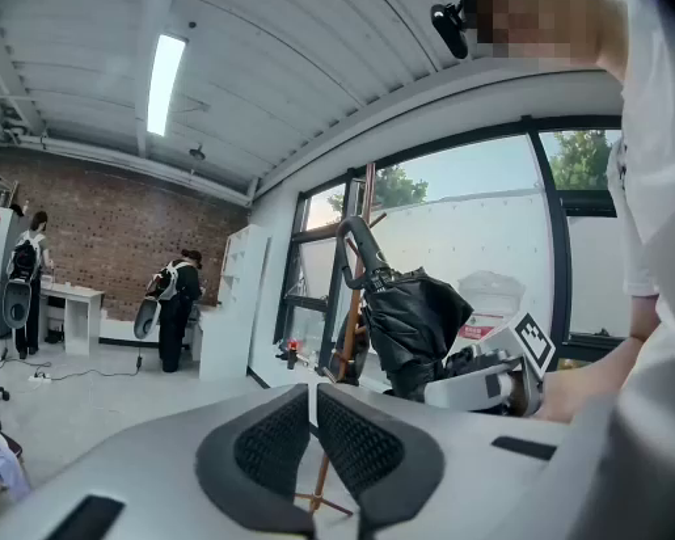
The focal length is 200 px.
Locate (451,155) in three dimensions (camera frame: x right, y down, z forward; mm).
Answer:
(948, -955, 1444)

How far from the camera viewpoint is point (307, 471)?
89.8cm

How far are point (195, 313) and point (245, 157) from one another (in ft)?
7.396

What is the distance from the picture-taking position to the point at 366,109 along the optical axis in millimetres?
1564

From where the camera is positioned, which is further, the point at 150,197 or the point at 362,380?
the point at 150,197

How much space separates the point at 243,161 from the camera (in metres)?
2.545

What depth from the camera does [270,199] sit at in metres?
2.817

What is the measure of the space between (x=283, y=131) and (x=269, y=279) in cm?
178.1

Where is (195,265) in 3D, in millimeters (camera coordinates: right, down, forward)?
(-1734, -89, 2089)

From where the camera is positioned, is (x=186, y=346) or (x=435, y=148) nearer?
(x=435, y=148)

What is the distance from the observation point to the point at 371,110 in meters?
1.513

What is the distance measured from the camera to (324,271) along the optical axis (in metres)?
2.280

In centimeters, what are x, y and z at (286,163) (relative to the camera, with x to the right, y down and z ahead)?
(-65.8, -145.4, 247.0)

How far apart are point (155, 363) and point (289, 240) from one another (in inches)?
94.27

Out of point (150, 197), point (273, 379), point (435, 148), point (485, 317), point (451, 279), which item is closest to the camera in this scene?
point (485, 317)

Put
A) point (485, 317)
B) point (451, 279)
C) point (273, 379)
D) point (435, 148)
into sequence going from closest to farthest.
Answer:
point (485, 317) → point (451, 279) → point (435, 148) → point (273, 379)

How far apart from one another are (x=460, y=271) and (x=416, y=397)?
1.352 meters

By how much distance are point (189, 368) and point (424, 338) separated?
109.54 inches

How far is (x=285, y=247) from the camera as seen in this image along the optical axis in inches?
101.93

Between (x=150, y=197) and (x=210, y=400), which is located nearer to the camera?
(x=210, y=400)

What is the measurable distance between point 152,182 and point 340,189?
2.816m

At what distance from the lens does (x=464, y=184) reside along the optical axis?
4.390 ft

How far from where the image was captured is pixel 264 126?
6.236 feet
